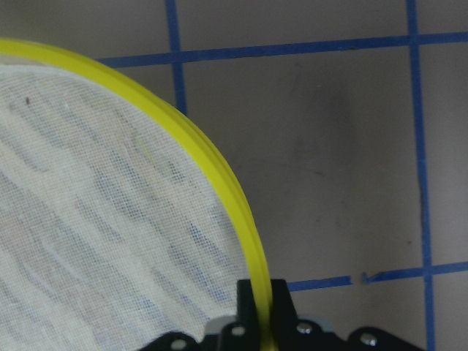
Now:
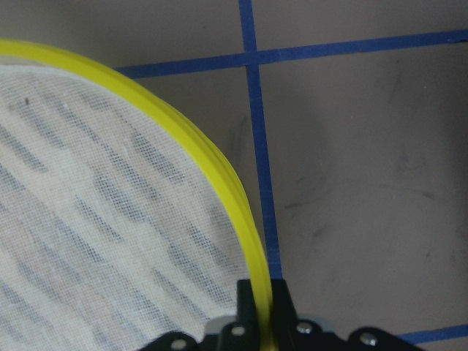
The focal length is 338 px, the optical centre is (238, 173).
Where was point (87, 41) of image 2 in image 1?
[39, 39]
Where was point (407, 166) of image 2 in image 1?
[302, 149]
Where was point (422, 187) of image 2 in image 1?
[314, 167]
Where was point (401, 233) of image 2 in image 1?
[295, 203]
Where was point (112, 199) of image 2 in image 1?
moved
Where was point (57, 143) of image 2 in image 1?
moved
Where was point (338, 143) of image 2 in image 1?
[247, 130]
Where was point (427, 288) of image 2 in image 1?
[316, 247]
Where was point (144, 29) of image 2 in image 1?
[87, 31]
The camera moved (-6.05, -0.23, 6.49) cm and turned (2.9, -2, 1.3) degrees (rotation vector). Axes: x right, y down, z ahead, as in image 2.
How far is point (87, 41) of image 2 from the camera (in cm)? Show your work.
In image 1: (39, 39)
Lens distortion: small
Corrected for the turn = (39, 39) rotated by (-2.9, 2, -1.3) degrees = (55, 65)
Parallax in x = 55 - 87 = -32 px
Pixels from centre = 55 - 238 = -183 px
Depth = (focal length × move right - pixels from centre × move ahead) / parallax = (338 × (-6.05) - (-183) × 6.49) / (-32) = (-2044.9 - (-1187.67)) / (-32) = -857.23 / (-32) = 26.8 cm
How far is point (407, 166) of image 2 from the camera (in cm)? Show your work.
In image 1: (302, 149)
Lens distortion: small
Corrected for the turn = (302, 149) rotated by (-2.9, 2, -1.3) degrees = (314, 164)
Parallax in x = 314 - 407 = -93 px
Pixels from centre = 314 - 238 = 76 px
Depth = (focal length × move right - pixels from centre × move ahead) / parallax = (338 × (-6.05) - 76 × 6.49) / (-93) = (-2044.9 - 493.24) / (-93) = -2538.14 / (-93) = 27.3 cm
